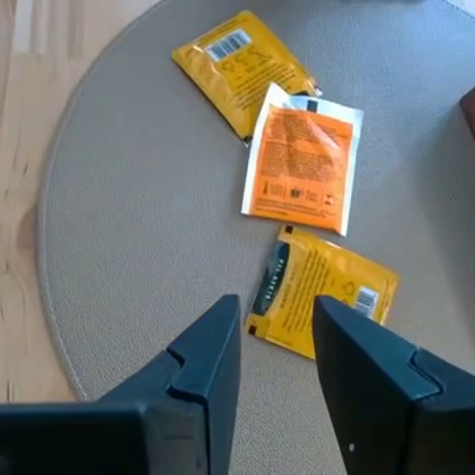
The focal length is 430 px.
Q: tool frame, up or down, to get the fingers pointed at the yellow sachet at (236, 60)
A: up
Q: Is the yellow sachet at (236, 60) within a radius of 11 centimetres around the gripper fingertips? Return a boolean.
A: false
